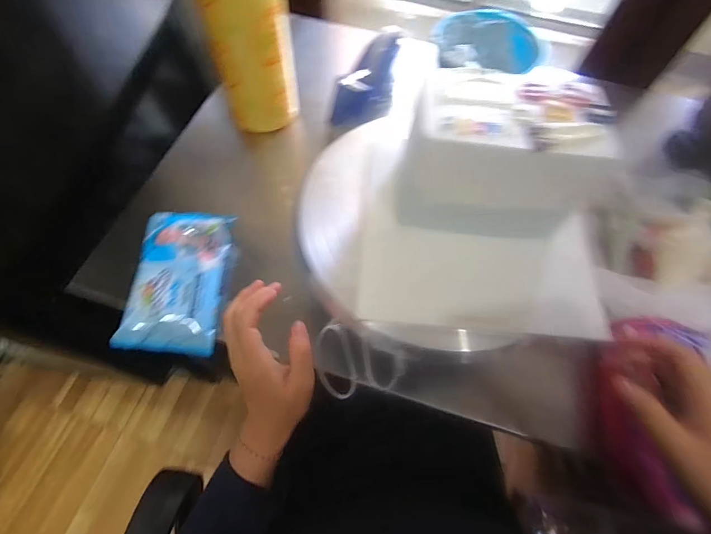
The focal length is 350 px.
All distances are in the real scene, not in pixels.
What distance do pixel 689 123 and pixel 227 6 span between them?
81.6 centimetres

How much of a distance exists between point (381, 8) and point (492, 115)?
1977mm

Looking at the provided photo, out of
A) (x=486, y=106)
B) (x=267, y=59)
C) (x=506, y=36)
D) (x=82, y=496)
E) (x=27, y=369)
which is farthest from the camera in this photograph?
(x=27, y=369)

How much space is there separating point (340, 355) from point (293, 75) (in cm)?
43.5

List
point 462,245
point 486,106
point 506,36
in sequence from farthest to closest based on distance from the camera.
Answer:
point 506,36 > point 462,245 > point 486,106

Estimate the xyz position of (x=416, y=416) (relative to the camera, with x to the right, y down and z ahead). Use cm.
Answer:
(10.0, 24.6, 58.5)

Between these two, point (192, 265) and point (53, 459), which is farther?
point (53, 459)

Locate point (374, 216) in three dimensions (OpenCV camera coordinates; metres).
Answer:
(0.018, -0.048, 0.340)

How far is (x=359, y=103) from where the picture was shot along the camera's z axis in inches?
20.32

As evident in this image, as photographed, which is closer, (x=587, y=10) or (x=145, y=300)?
(x=145, y=300)

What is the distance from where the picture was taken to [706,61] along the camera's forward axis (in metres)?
0.631

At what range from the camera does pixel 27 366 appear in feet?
3.590

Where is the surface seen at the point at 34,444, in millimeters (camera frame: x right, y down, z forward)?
(-938, 519, 1038)

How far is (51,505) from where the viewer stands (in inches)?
37.91

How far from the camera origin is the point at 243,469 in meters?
0.299

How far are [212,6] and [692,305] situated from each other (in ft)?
2.314

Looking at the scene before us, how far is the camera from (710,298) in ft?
1.488

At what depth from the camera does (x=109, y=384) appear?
1.105m

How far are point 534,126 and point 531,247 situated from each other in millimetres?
111

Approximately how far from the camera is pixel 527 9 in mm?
1863

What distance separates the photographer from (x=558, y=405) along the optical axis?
42.4 cm

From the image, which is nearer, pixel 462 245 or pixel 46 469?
pixel 462 245

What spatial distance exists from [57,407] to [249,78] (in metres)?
1.179
